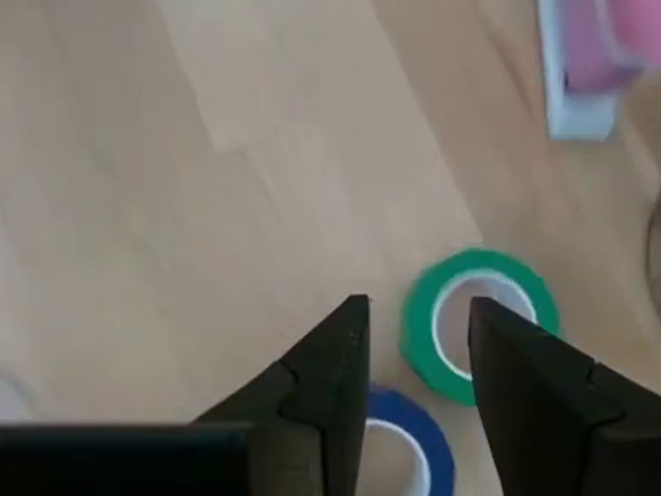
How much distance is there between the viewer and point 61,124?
0.236m

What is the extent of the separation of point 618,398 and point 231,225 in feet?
0.613

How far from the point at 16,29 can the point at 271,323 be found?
17.6 cm

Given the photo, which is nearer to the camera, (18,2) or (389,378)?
(389,378)

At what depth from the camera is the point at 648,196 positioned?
9.07 inches

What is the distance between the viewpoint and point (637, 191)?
9.08 inches

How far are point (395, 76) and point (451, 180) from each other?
5.6cm

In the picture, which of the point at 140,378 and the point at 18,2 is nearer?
the point at 140,378

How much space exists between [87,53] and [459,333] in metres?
0.208

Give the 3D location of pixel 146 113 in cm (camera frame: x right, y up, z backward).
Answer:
(-8.1, 6.0, -23.7)

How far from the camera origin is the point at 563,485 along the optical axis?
0.210 ft

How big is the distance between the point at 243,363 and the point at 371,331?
5.5 cm

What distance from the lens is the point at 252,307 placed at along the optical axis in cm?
22.4

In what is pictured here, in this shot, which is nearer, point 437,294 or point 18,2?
point 437,294

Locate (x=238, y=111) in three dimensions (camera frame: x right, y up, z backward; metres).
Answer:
(-0.041, 0.062, -0.237)

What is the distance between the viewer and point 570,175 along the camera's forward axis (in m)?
0.232

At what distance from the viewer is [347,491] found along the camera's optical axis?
7.9 centimetres

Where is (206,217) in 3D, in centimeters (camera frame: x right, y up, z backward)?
(-5.3, 1.3, -23.0)

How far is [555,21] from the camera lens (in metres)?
0.229

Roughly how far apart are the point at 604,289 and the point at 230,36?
8.14 inches

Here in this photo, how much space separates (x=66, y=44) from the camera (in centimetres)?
24.2
